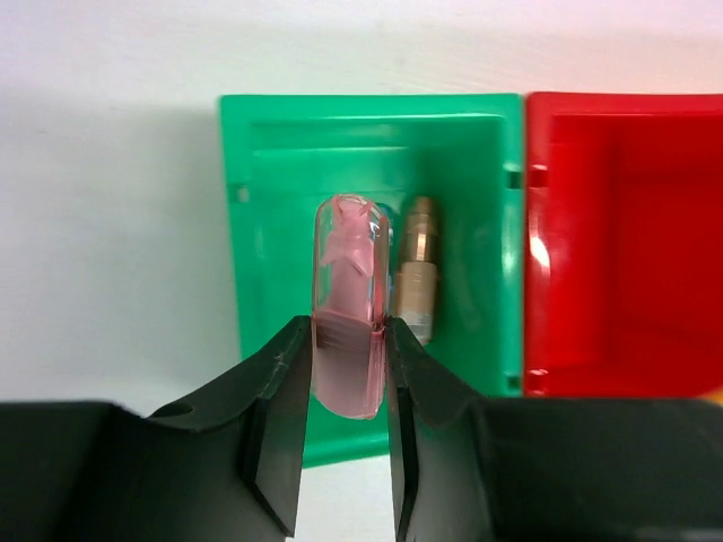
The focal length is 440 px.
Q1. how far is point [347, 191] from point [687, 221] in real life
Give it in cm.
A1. Roughly 17.7cm.

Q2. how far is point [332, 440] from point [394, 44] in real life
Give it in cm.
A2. Roughly 21.0cm.

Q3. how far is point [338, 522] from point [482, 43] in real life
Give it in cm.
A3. Roughly 29.6cm.

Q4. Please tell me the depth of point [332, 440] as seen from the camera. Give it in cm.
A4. 22.1cm from the camera.

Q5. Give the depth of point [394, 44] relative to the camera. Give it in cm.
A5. I'd estimate 23.6cm.

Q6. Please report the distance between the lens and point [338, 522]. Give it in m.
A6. 0.274m or so.

